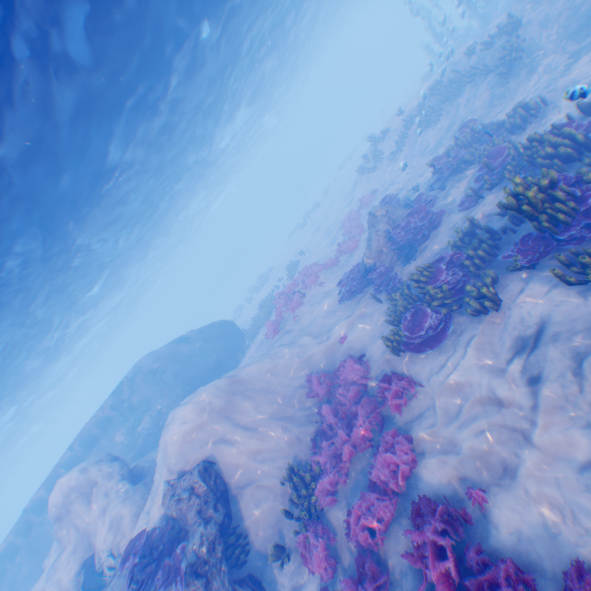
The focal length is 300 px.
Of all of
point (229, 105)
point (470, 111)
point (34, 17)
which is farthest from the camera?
point (229, 105)

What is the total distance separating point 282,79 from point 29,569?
46.2 metres

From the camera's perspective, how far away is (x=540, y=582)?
418 cm

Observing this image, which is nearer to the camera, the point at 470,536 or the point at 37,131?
the point at 470,536

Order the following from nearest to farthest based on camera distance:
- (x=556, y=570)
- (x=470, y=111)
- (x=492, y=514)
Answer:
(x=556, y=570) → (x=492, y=514) → (x=470, y=111)

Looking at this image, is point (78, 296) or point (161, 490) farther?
point (78, 296)

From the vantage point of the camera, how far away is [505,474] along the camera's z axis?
211 inches

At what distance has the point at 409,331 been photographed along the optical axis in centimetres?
891

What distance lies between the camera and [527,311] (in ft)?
22.1

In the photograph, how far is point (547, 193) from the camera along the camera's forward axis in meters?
6.16

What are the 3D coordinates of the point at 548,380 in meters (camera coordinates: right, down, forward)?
(4.86, 1.64, 5.68)

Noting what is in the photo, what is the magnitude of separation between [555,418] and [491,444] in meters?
1.21

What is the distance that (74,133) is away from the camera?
1045 centimetres

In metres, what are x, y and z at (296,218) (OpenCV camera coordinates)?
(0.24, -13.50, 51.75)

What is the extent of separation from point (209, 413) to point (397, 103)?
44.5 m

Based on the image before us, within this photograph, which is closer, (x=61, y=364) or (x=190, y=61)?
(x=190, y=61)

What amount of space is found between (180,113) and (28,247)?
1049cm

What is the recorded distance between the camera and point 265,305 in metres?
25.6

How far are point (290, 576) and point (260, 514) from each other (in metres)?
1.63

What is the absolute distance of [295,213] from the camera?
191 ft

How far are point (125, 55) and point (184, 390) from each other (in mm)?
17338

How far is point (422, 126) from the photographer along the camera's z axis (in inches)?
802

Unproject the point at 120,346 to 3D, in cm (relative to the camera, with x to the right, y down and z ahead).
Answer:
(-4186, 1226, 7069)
